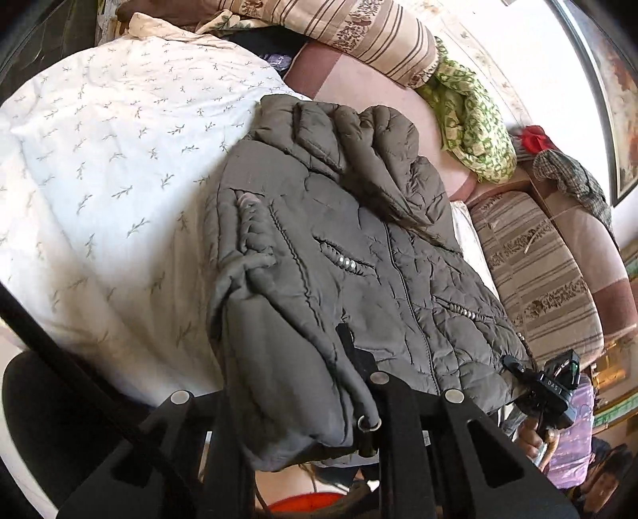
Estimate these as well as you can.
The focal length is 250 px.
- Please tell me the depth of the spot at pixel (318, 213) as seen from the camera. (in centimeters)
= 28.4
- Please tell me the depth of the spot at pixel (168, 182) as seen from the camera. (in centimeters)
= 21.9
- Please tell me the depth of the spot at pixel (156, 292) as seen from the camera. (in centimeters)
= 17.0
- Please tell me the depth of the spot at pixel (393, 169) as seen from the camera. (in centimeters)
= 32.5
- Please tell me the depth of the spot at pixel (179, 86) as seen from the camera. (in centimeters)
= 30.4
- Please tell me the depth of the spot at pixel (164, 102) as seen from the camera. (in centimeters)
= 26.7
